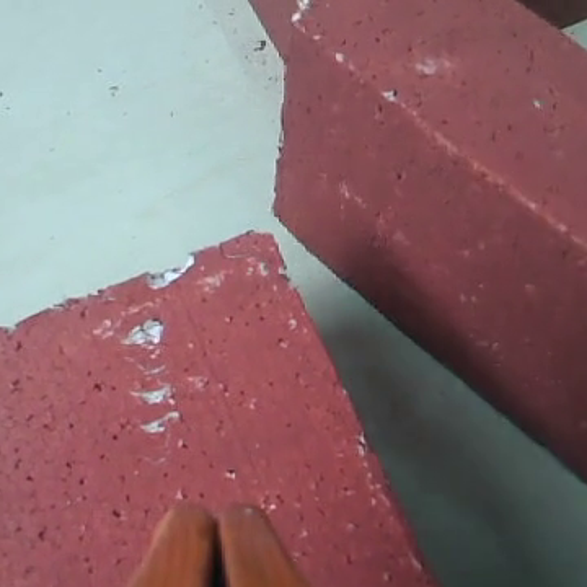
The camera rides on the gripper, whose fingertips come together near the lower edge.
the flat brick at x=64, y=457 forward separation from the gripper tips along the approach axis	87 mm
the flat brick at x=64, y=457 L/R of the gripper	left
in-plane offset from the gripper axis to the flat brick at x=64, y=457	39 mm to the left, then 27 mm down
